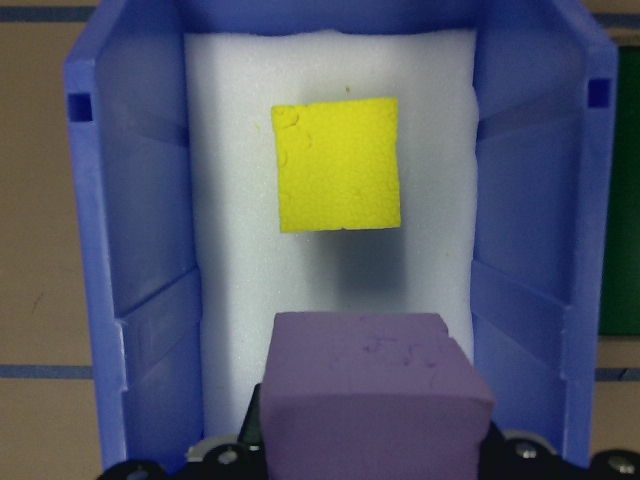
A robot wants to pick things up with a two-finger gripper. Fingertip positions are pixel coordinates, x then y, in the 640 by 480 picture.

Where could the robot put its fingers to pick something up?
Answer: [[259, 173], [409, 164]]

